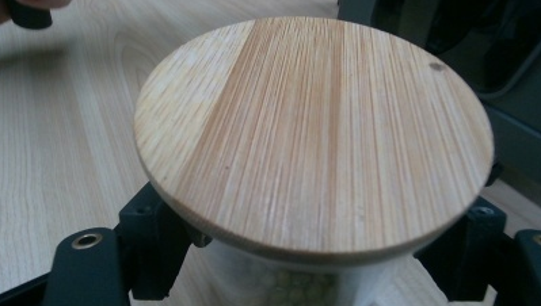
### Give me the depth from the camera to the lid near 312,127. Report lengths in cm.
6.3 cm

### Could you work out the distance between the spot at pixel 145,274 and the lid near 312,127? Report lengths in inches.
2.1 in

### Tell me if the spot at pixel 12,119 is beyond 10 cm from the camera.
yes

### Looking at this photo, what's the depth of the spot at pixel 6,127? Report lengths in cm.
18.3 cm

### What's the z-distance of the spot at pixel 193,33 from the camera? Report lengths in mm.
275 mm

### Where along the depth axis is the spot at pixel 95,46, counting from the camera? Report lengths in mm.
262 mm

